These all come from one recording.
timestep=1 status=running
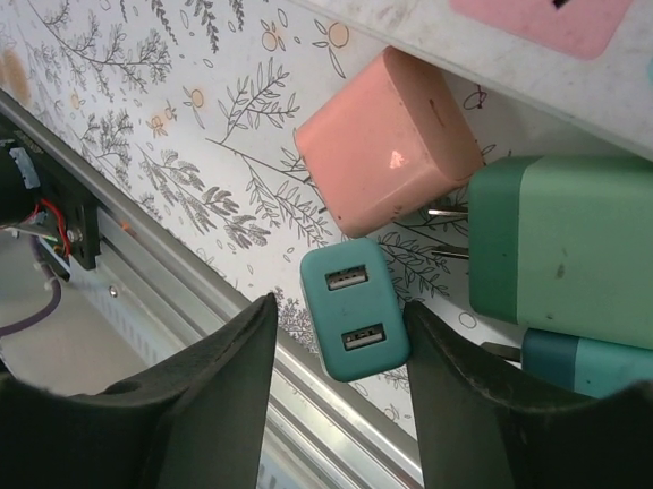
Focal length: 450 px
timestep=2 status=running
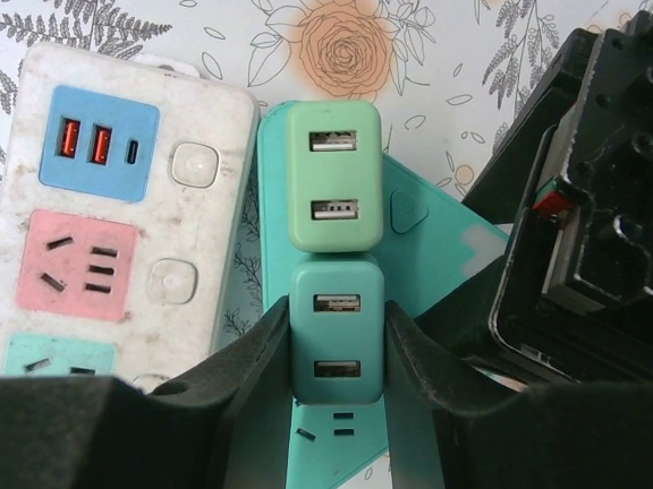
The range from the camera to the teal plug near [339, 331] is 11.9 centimetres.
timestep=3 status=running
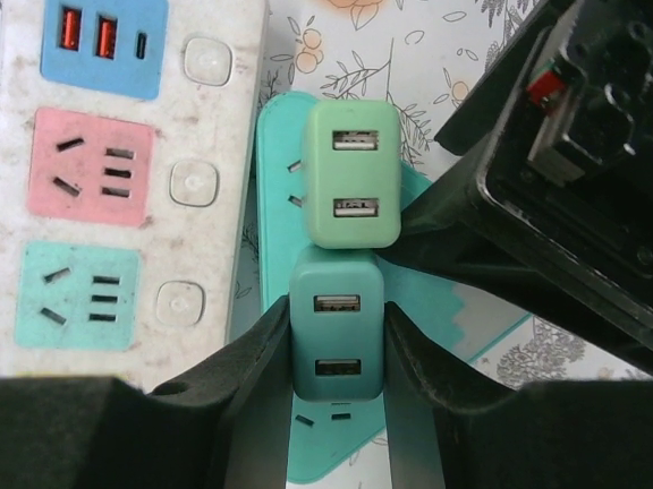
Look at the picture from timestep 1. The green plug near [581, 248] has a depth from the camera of 9.8 centimetres.
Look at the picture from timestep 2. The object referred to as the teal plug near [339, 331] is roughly 4.0 centimetres long.
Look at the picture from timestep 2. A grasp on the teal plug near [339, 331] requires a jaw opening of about 2.4 centimetres.
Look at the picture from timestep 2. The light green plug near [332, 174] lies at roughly 11.8 centimetres from the camera.
